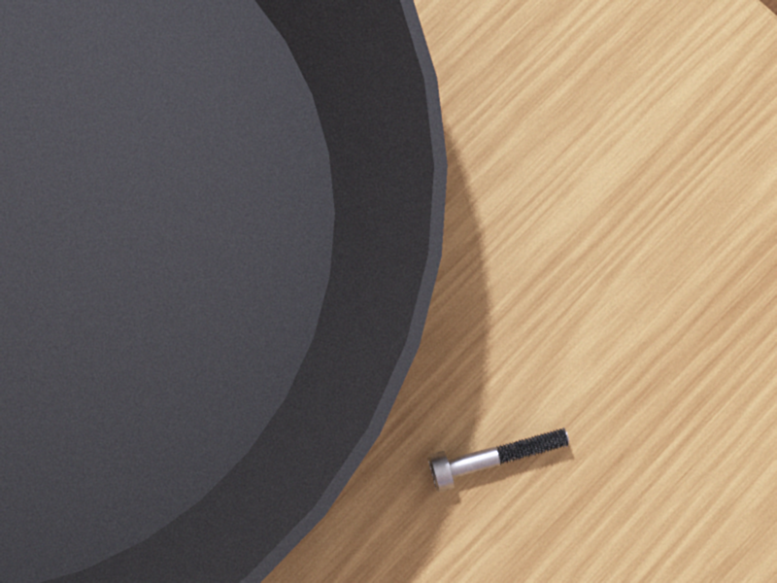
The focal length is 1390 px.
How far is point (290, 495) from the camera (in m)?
0.309
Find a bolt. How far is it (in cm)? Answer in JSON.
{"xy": [491, 457], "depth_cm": 33.7}
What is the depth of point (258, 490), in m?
0.321
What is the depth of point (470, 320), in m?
0.351
